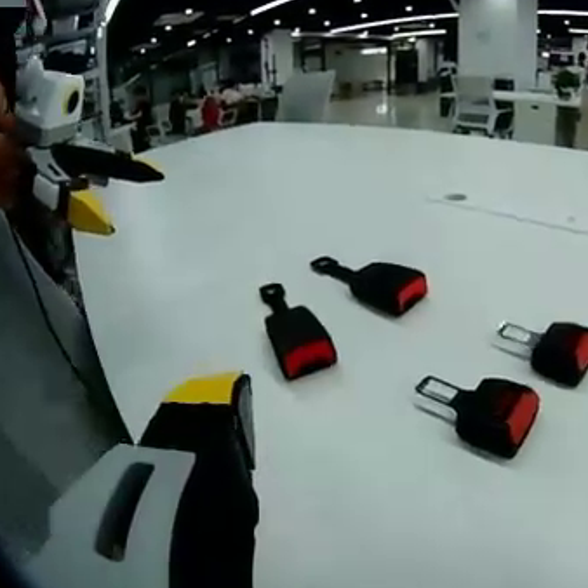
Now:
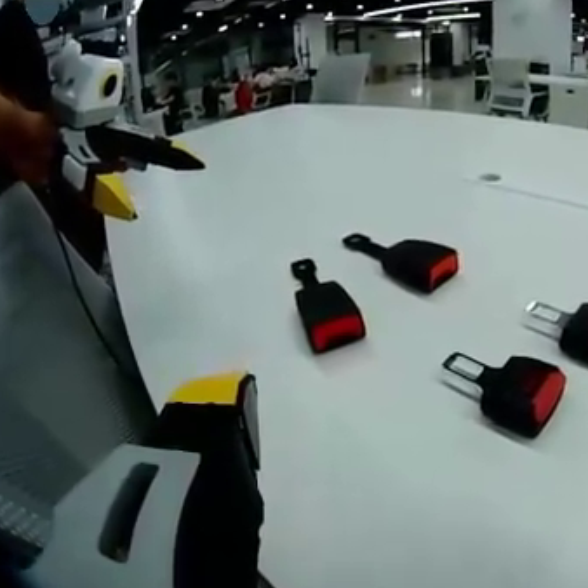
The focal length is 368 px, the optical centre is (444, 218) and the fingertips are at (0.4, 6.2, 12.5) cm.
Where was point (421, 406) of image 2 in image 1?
[396, 430]
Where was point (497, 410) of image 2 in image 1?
[473, 432]
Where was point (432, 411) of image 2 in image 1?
[407, 435]
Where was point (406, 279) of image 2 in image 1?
[375, 302]
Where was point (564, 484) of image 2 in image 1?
[544, 501]
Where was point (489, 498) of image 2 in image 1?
[470, 518]
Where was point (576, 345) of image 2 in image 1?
[548, 364]
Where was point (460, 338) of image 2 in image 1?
[432, 361]
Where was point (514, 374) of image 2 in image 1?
[487, 396]
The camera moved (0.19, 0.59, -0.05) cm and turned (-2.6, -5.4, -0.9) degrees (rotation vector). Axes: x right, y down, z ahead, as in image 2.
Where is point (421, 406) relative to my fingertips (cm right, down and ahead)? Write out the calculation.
Same point in image 1: (396, 430)
Lens distortion: too large to triangulate
Estimated depth: about 24.1 cm
Right of the camera: about -1.6 cm
Down from the camera: about 13.6 cm
Offset = (right, down, depth) - fingertips = (-1.6, 13.6, 24.1) - (0.4, 6.2, 12.5) = (-2.0, 7.4, 11.6) cm
Would closing now pinch that exact spot? no
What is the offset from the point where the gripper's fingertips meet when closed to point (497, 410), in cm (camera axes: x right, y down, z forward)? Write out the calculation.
Same point in image 1: (473, 432)
Lens distortion: too large to triangulate
Estimated depth: about 22.0 cm
Right of the camera: about 3.6 cm
Down from the camera: about 12.9 cm
Offset = (right, down, depth) - fingertips = (3.6, 12.9, 22.0) - (0.4, 6.2, 12.5) = (3.2, 6.7, 9.5) cm
Would closing now pinch that exact spot? no
